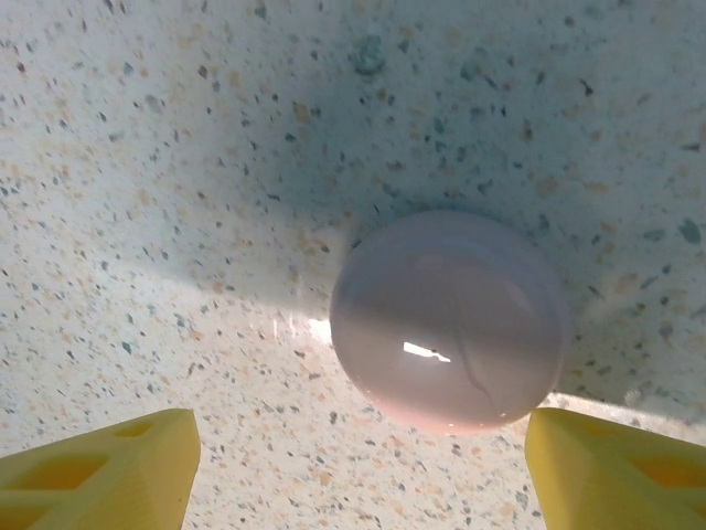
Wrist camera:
Can you confirm the jaws are lined up with the pale pink disc at column 446, row 320 to within 2 centimetres?
Answer: no
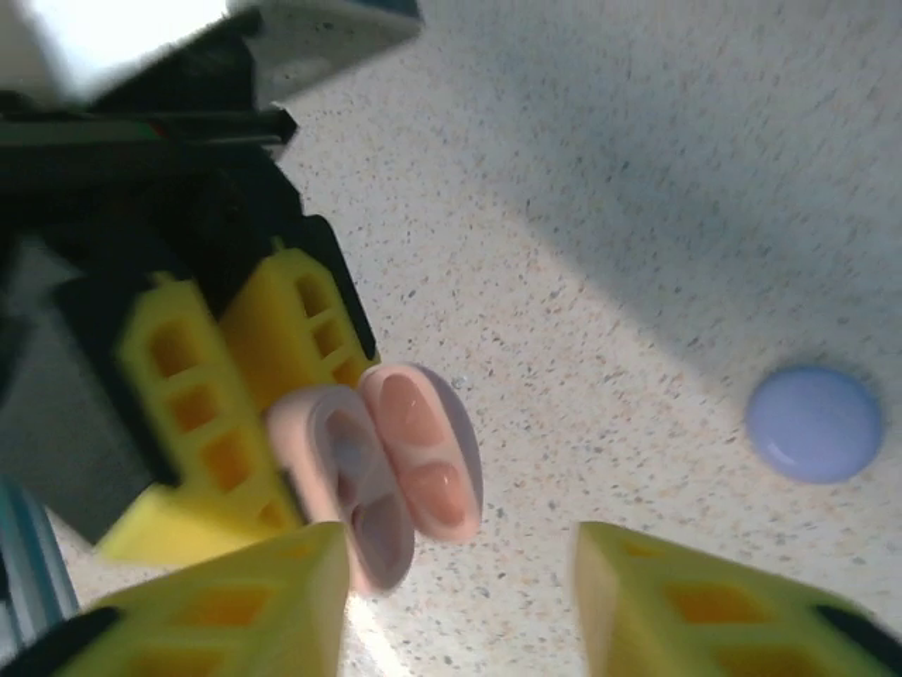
Can you confirm the jaws are lined up with the open case at column 381, row 473 to within 4.8 centimetres?
Answer: yes
